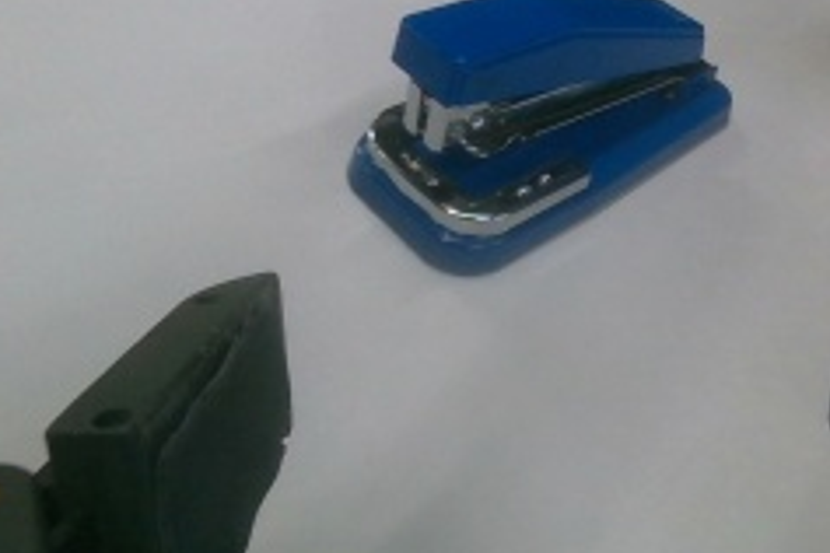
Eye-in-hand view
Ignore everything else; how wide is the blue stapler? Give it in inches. 2.6 in
